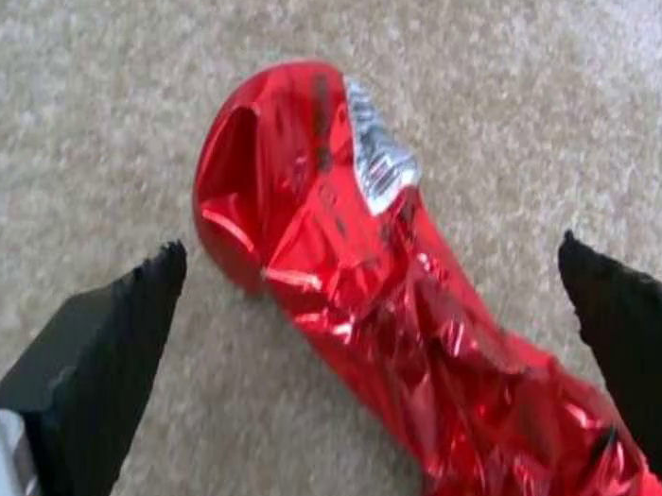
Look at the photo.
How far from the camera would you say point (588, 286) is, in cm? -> The camera is 11.3 centimetres from point (588, 286).
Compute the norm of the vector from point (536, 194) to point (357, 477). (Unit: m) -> Best guess: 0.125 metres.
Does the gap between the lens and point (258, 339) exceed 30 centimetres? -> No.
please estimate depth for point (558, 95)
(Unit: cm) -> Its depth is about 22.9 centimetres.
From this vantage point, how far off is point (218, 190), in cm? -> 11.8 centimetres or so.
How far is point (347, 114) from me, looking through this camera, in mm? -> It's about 133 millimetres away.
